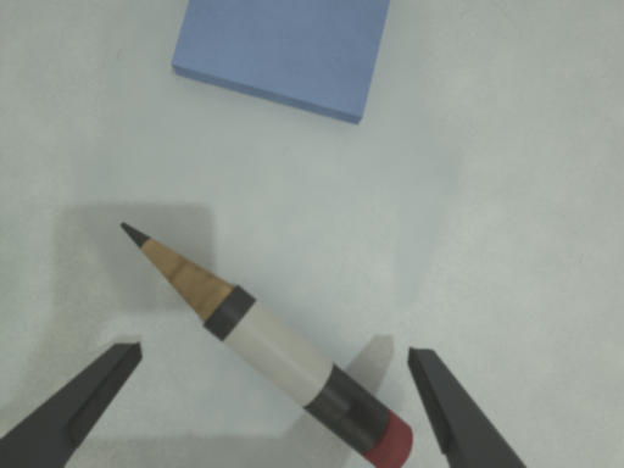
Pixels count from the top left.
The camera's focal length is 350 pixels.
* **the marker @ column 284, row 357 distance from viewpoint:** 9.8 cm
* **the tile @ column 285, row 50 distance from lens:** 11.3 cm
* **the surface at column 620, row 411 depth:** 12.3 cm
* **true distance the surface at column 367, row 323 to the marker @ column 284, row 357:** 3.3 cm
